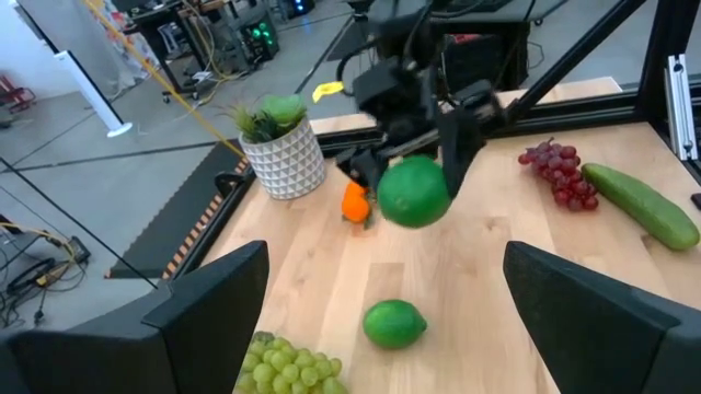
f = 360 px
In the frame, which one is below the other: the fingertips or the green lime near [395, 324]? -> The green lime near [395, 324]
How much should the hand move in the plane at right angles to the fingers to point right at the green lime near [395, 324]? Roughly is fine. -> Right by 35 mm, down by 200 mm
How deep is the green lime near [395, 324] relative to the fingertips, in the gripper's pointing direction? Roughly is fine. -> 216 mm
